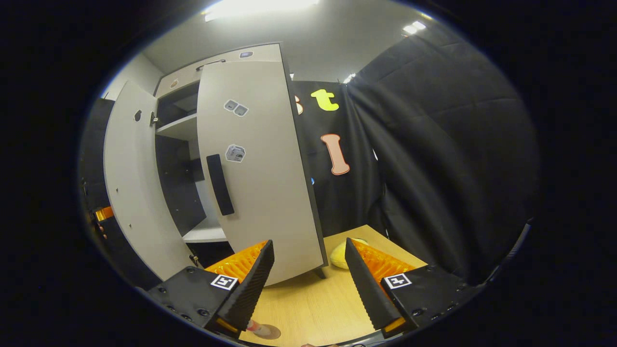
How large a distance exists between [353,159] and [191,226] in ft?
3.473

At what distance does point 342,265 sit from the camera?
54.2 cm

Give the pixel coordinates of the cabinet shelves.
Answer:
[181, 127]

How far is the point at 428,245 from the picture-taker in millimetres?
641

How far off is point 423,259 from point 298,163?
40.72 inches

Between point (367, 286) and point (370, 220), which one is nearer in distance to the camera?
point (367, 286)

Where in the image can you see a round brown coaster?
(274, 331)

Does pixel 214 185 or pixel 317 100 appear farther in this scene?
pixel 317 100

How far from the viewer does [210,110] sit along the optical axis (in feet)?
1.013

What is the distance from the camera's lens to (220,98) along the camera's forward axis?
313 millimetres

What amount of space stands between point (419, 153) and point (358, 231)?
656mm

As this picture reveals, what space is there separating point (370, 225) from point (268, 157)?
101.0cm

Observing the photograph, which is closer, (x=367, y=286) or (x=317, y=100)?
(x=367, y=286)

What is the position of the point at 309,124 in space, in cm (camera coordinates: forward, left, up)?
(95.7, 0.1, 39.0)

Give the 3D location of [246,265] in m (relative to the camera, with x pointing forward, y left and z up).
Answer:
(0.091, 0.047, -0.075)

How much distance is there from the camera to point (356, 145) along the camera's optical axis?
3.475 feet

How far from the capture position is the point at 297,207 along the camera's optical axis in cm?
41.8

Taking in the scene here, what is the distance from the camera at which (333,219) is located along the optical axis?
95.9 centimetres

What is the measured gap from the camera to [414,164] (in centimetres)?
74.7

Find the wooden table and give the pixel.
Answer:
(308, 304)
